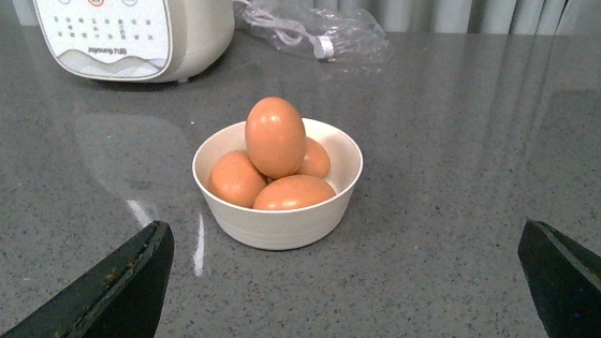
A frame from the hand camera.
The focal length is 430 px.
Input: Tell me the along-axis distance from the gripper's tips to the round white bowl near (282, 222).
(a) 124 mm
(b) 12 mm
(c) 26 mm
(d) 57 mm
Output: a
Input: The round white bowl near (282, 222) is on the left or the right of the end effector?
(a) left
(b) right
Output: a
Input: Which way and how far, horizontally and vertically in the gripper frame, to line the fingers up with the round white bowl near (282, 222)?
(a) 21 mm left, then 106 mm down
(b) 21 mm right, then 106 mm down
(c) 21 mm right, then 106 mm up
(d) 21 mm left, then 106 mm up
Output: a
